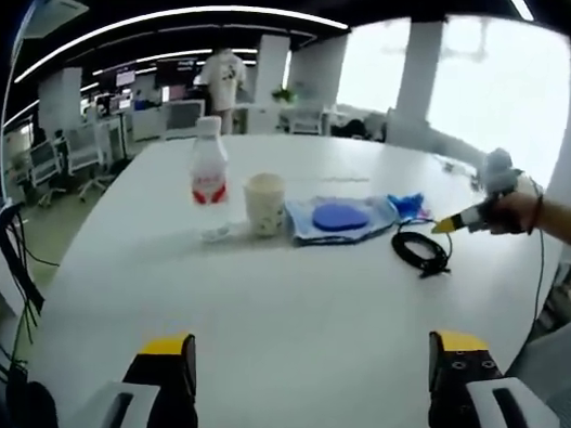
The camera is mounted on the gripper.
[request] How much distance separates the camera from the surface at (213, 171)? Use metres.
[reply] 0.28 m
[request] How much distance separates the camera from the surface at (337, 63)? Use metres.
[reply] 3.89 m
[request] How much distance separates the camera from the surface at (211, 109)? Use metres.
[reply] 2.33 m
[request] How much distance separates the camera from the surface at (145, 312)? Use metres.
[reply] 0.21 m
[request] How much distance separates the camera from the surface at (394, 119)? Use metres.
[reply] 1.38 m
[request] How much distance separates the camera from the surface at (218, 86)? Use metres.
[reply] 2.20 m
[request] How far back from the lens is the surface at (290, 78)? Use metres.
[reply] 5.38 m
